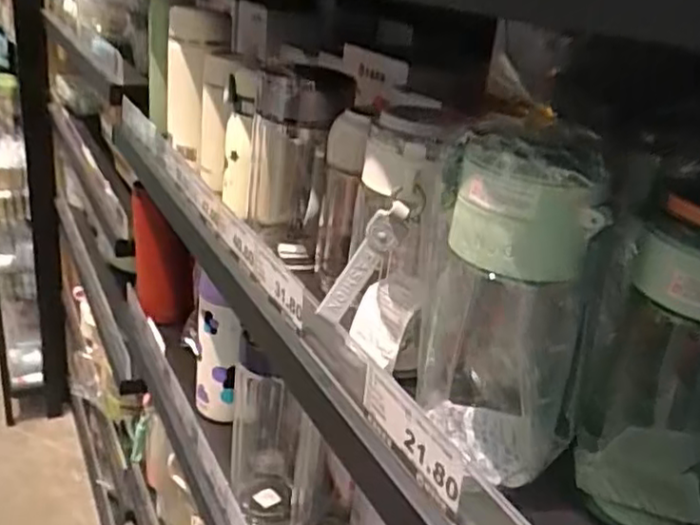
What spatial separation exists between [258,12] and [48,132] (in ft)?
3.19

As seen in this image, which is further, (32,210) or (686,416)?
(32,210)

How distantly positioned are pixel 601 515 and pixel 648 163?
0.574ft

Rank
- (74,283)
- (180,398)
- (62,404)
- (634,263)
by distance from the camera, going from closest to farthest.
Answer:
1. (634,263)
2. (180,398)
3. (74,283)
4. (62,404)

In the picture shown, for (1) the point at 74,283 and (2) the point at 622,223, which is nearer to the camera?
(2) the point at 622,223

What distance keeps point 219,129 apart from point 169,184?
83mm

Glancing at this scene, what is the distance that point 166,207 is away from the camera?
70.6 cm

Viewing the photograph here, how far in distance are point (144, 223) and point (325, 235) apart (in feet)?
1.74

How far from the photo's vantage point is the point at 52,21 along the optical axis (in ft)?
4.30

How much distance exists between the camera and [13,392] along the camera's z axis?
1.79 metres

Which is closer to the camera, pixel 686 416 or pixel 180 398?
pixel 686 416

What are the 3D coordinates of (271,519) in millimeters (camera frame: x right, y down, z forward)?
(-75, 247, 653)

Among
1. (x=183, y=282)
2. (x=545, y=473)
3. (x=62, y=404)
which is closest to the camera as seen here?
(x=545, y=473)

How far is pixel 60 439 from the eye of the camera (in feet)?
5.79

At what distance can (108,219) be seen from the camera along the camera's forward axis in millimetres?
1002

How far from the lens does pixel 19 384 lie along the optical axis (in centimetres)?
178.6

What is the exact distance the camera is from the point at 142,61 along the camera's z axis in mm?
885

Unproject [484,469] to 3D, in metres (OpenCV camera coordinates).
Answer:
(0.068, 0.104, 0.341)

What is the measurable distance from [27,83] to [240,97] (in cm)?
115.3

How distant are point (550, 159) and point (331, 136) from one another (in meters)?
0.24

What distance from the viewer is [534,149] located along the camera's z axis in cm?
27.6

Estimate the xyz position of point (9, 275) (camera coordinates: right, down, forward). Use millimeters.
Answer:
(-846, 32, 1684)

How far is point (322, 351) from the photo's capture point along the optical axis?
447mm
